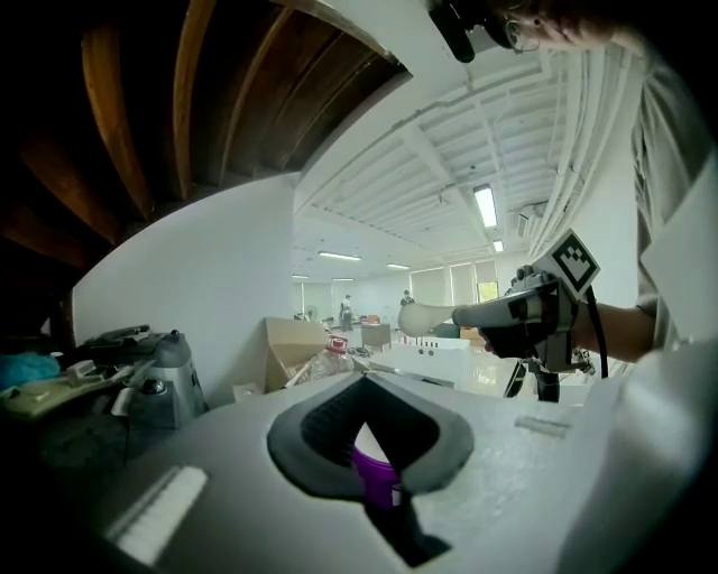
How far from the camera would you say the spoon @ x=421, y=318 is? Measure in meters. 0.216 meters
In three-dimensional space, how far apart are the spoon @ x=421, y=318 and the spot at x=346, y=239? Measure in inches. 136.7 inches
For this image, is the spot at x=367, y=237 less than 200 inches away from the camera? yes
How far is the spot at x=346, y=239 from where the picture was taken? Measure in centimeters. 348.9 centimeters
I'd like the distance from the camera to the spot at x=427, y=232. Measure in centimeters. 323.2 centimeters
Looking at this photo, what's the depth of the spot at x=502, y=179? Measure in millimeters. 1433 millimeters
